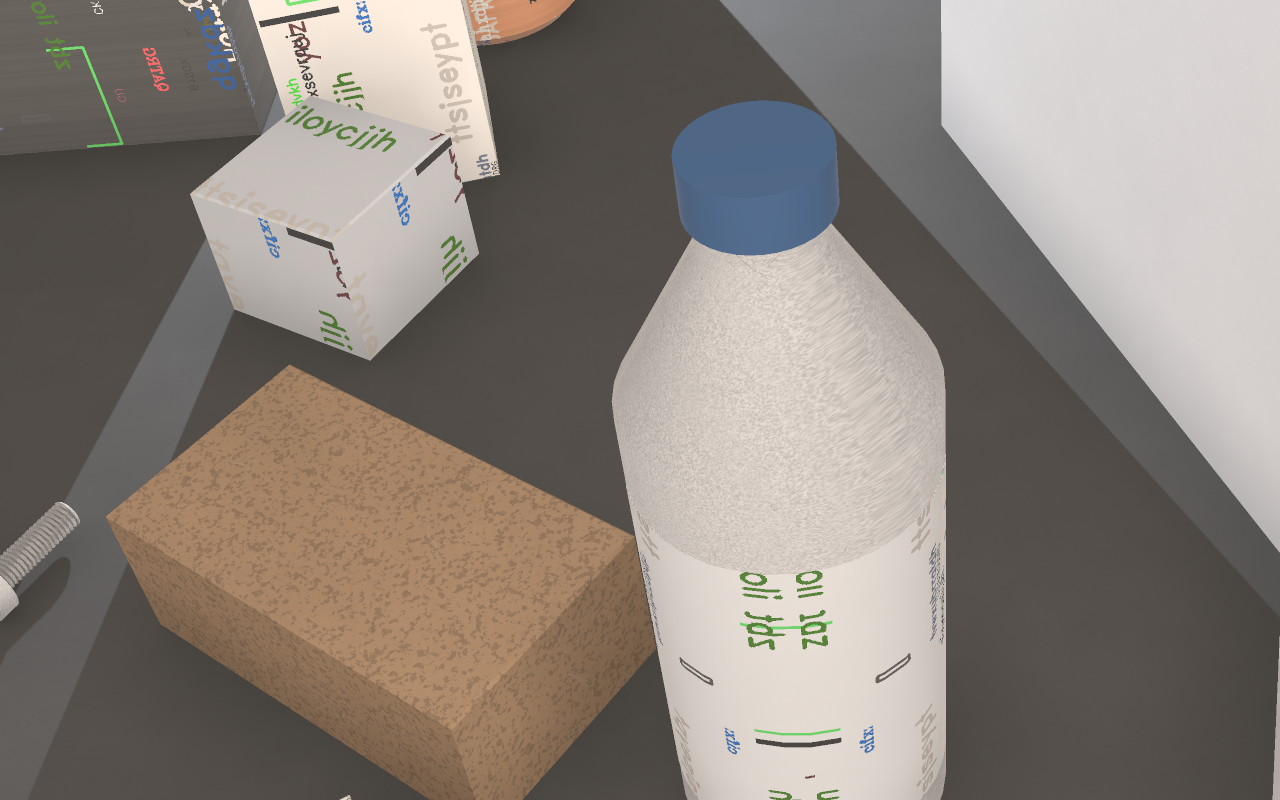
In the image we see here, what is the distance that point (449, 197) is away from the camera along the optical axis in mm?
589

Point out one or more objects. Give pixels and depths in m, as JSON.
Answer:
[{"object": "box", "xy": [391, 588], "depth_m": 0.438}, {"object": "bolt", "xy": [32, 551], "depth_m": 0.518}]

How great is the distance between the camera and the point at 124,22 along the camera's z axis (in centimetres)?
65.7

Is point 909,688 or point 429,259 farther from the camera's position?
point 429,259

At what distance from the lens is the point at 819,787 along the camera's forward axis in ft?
1.27

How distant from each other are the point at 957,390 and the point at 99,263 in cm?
32.8

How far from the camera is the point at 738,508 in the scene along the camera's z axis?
32.5cm

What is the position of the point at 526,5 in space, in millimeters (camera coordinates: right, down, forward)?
(-47, -165, 705)

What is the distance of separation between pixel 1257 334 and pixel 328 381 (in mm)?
299

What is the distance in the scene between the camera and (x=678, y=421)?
0.33 m

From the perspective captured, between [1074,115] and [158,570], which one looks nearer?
[158,570]

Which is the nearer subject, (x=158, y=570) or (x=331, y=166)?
(x=158, y=570)

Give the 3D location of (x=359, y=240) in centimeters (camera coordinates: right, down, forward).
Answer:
(-9.2, -5.2, 55.5)

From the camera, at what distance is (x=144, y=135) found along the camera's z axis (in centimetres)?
69.4

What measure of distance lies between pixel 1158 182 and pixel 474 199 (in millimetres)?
266

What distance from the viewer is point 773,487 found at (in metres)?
0.32

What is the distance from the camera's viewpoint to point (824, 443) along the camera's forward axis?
1.050 feet

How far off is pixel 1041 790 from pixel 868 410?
6.07 inches
